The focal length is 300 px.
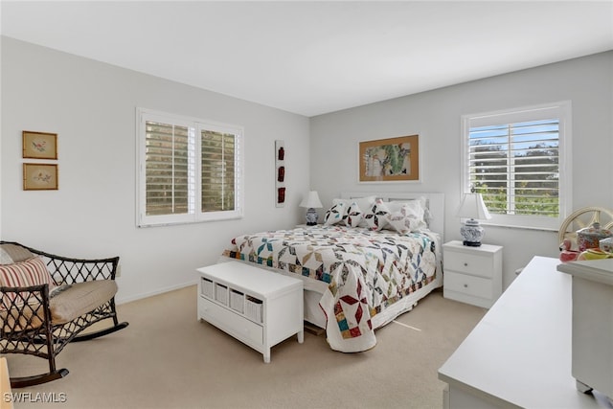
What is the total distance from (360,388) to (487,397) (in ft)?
4.58

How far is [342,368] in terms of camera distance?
6.72 feet

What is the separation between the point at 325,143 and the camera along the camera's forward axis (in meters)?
5.09

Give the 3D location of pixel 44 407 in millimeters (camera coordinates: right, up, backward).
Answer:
(-1485, -1151, -1683)

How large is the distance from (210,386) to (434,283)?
2.61m

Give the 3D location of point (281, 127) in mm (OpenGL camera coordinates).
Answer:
(-413, 1247, -4828)

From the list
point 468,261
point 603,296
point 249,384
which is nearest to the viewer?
point 603,296

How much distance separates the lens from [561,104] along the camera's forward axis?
9.73 feet

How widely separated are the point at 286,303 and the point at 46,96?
2.87 m

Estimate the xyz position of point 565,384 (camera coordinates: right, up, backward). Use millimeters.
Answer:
(584, -406, -668)

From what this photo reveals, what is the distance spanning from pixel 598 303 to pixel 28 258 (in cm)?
339

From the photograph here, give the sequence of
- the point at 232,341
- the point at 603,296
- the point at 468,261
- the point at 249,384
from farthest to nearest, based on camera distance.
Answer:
the point at 468,261 > the point at 232,341 > the point at 249,384 > the point at 603,296

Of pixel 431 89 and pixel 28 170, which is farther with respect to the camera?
pixel 431 89

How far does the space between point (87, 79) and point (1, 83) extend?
637 mm

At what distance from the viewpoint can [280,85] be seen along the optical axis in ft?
12.1

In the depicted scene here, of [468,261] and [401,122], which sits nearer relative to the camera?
[468,261]

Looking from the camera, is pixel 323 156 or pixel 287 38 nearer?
pixel 287 38

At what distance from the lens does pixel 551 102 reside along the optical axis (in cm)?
302

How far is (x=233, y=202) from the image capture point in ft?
13.8

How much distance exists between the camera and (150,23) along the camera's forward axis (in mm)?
2322

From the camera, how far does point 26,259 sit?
7.86 feet

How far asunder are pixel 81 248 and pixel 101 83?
5.48 ft

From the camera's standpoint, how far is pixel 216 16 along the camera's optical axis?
2.23m
